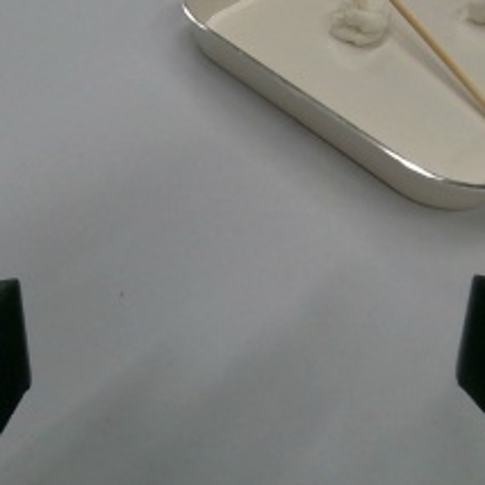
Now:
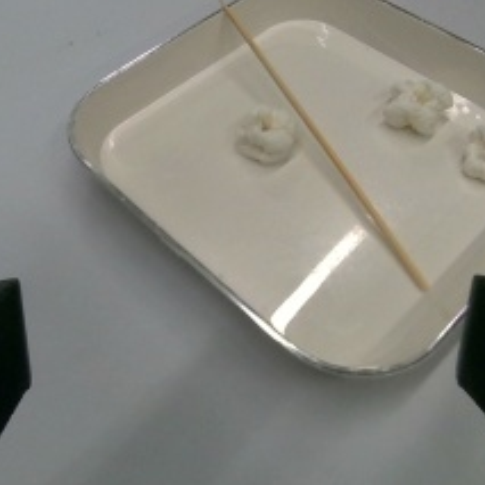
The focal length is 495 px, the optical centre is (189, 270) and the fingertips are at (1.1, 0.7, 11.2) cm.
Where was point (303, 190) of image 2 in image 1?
[397, 68]
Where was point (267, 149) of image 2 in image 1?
[364, 28]
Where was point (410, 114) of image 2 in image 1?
out of view
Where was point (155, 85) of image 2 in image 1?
out of view
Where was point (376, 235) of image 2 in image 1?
[470, 105]
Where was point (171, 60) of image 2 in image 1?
out of view
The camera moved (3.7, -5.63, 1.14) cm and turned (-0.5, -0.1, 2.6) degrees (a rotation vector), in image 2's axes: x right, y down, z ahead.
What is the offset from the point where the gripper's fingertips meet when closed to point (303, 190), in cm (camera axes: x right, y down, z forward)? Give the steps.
Match in image 1: (397, 68)
Lens distortion: small
Corrected for the turn = (397, 68) rotated by (0.5, 0.1, -2.6) degrees = (389, 53)
Disparity in y = 53 - 190 = -137 px
Pixels from centre = 53 - 270 = -217 px
Depth = (focal length * move down - pixels from centre * move ahead) / disparity = (495 * (-5.63) - (-217) * 1.14) / (-137) = (-2786.85 - (-247.38)) / (-137) = -2539.47 / (-137) = 18.5 cm
Right of the camera = (x - centre x) * depth / focal length = (303 - 189) * 18.5 / 495 = 4.3 cm
Down from the camera = (y - centre y) * depth / focal length = (190 - 270) * 18.5 / 495 = -3.0 cm
Offset = (right, down, depth) - fingertips = (4.3, -3.0, 18.5) - (1.1, 0.7, 11.2) = (3.2, -3.7, 7.3) cm
Would closing now pinch that exact spot? no
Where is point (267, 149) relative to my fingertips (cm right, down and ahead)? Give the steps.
Match in image 1: (364, 28)
Lens distortion: small
Corrected for the turn = (364, 28) rotated by (0.5, 0.1, -2.6) degrees = (354, 15)
Disparity in y = 15 - 149 = -134 px
Pixels from centre = 15 - 270 = -255 px
Depth = (focal length * move down - pixels from centre * move ahead) / disparity = (495 * (-5.63) - (-255) * 1.14) / (-134) = (-2786.85 - (-290.7)) / (-134) = -2496.15 / (-134) = 18.6 cm
Right of the camera = (x - centre x) * depth / focal length = (267 - 189) * 18.6 / 495 = 2.9 cm
Down from the camera = (y - centre y) * depth / focal length = (149 - 270) * 18.6 / 495 = -4.5 cm
Offset = (right, down, depth) - fingertips = (2.9, -4.5, 18.6) - (1.1, 0.7, 11.2) = (1.8, -5.2, 7.4) cm
Would closing now pinch that exact spot? no
